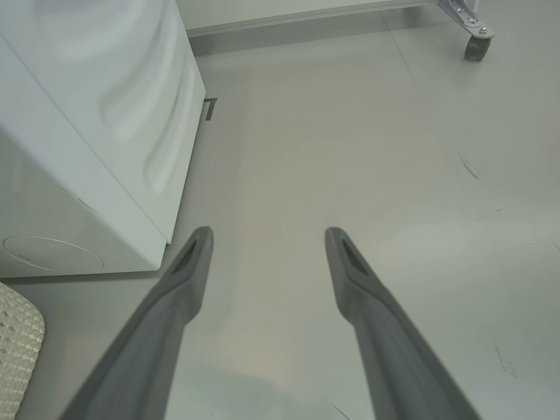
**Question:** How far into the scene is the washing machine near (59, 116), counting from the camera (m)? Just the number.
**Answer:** 0.226

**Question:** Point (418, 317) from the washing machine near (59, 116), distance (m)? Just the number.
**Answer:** 0.407

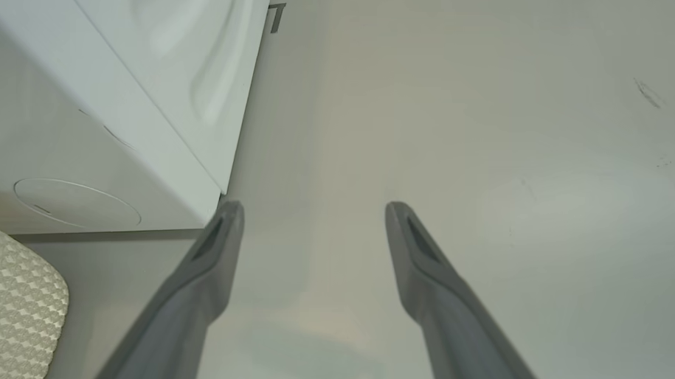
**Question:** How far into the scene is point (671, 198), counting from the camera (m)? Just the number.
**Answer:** 0.339

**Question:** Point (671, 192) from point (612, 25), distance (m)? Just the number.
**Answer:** 0.259

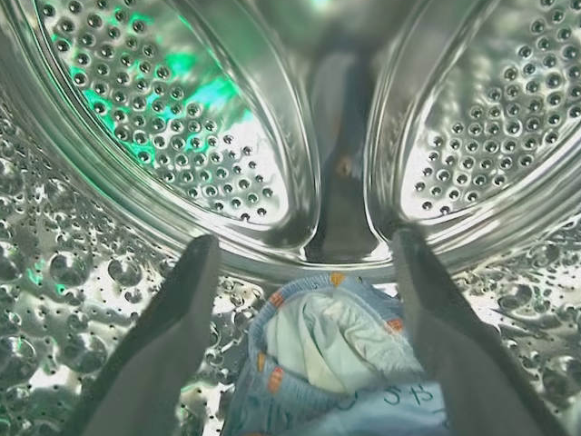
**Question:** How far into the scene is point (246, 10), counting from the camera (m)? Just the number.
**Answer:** 0.295

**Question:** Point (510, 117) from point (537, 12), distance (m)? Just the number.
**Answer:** 0.073

